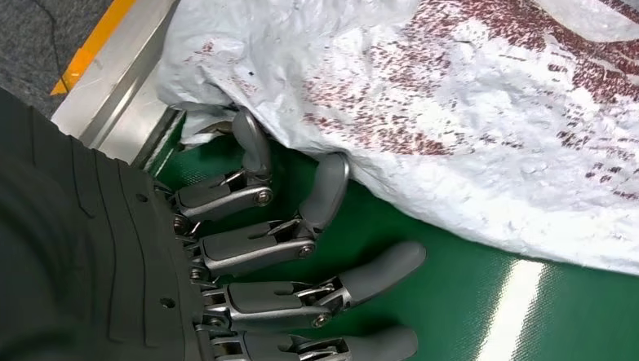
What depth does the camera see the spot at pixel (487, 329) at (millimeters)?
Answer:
170
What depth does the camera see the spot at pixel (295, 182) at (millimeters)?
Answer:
192
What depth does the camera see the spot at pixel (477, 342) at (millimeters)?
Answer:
169
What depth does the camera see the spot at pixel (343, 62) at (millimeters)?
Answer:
144
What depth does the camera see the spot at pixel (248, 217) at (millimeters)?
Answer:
193
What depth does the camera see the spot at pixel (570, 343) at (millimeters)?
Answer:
164
